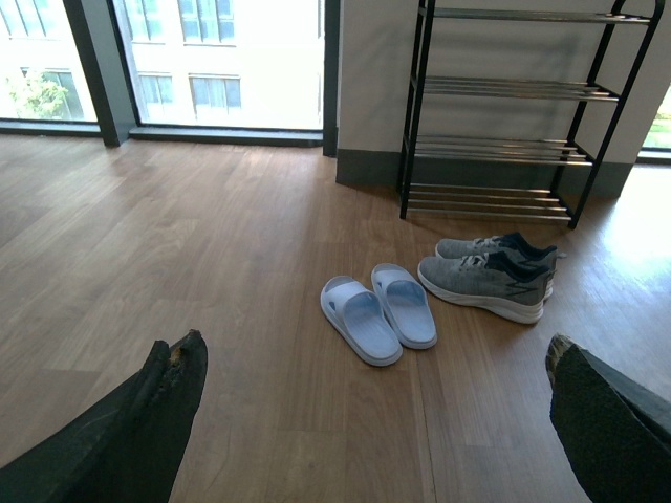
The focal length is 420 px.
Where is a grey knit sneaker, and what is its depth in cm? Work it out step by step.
Position in the image: (488, 282)
Endpoints: (421, 261), (543, 296)
Size in the image = sqrt((543 - 421)**2 + (296 - 261)**2) = 127 px
True size ~ 25.1 cm
Depth = focal length * true size / size in the image = 420 * 25.1 / 127 = 83.0 cm
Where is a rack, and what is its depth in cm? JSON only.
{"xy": [541, 203], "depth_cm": 128.1}
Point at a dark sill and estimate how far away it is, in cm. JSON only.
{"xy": [199, 135], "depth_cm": 177.3}
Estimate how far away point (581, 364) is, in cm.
8.6
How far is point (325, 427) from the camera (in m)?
0.636
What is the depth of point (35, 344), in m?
0.766
